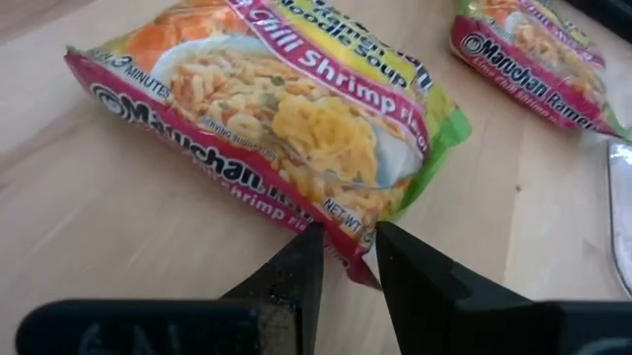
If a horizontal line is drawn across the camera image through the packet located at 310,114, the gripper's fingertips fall below it.
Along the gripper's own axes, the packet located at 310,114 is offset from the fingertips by 1 cm to the left, 4 cm up and 1 cm forward.
